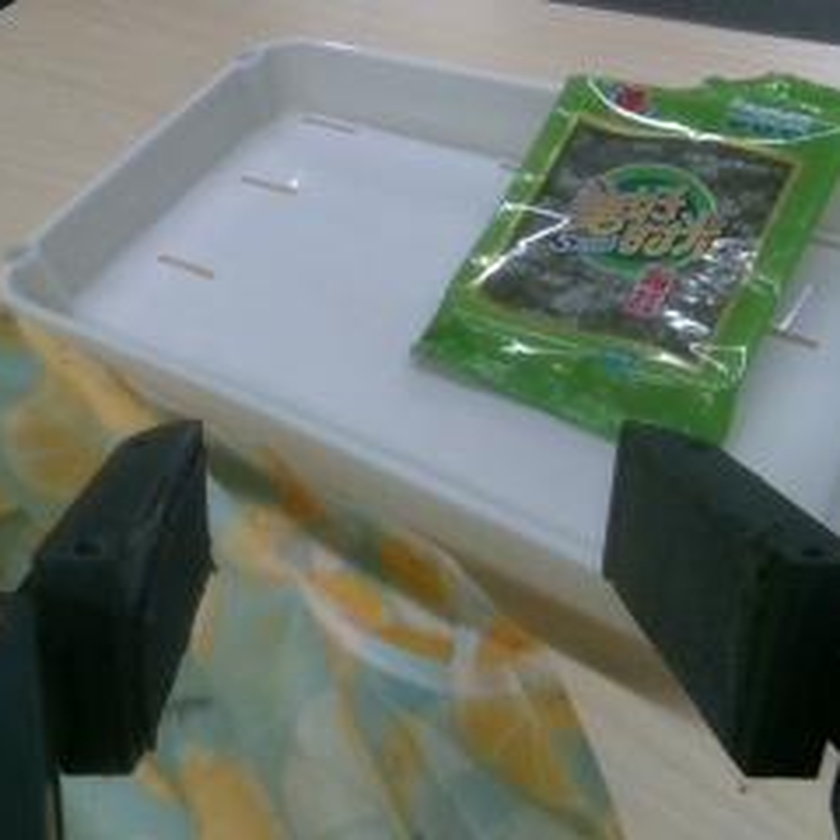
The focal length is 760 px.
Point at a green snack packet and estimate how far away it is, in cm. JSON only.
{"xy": [614, 288], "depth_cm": 26.7}
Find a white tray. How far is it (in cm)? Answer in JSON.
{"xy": [243, 264], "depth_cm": 34.4}
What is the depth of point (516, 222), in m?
0.29
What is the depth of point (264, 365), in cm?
30.6
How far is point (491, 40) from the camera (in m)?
0.43
